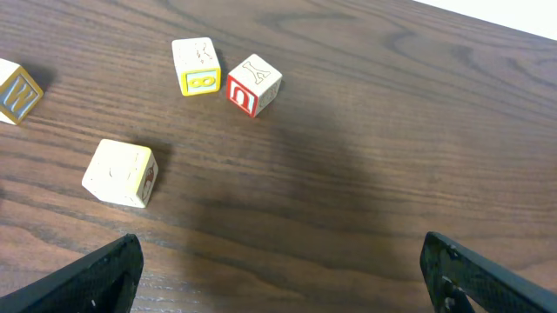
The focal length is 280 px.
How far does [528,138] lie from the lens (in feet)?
0.957

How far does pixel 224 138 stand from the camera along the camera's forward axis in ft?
0.710

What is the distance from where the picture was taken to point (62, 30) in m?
0.226

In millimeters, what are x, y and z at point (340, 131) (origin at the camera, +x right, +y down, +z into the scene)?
(56, -20, 243)

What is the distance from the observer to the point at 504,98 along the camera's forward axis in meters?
0.311

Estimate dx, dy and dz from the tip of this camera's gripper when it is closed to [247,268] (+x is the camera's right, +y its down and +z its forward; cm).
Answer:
(-1.8, 3.8, 8.6)

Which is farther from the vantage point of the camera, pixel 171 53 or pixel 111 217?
pixel 171 53

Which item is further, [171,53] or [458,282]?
[171,53]

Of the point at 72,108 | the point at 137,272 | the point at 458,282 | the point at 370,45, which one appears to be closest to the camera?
the point at 458,282

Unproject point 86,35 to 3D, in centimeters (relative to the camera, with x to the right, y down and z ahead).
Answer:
(-15.5, -9.9, 22.9)

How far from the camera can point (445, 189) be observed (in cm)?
24.1

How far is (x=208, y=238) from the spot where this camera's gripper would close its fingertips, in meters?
0.101

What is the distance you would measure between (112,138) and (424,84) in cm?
29.2

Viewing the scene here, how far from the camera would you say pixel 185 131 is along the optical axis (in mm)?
212

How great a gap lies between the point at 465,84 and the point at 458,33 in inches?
3.36

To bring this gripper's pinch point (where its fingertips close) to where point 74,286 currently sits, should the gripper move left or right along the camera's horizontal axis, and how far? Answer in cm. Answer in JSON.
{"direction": "left", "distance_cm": 4.9}

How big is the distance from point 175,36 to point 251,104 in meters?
0.101

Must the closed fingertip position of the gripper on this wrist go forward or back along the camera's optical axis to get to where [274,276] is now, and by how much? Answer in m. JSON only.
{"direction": "forward", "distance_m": 0.087}

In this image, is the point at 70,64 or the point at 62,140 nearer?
the point at 62,140

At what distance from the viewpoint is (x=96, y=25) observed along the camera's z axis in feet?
0.772

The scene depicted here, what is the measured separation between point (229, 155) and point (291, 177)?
4.9cm

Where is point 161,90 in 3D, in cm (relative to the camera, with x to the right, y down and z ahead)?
(-9.1, -5.1, 22.2)

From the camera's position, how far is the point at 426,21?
34.3 centimetres

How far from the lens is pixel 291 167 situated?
21.8 centimetres

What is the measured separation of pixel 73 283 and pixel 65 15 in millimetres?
255

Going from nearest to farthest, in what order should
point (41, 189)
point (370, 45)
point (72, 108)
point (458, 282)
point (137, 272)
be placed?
point (458, 282) → point (137, 272) → point (41, 189) → point (72, 108) → point (370, 45)

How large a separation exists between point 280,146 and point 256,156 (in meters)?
0.022
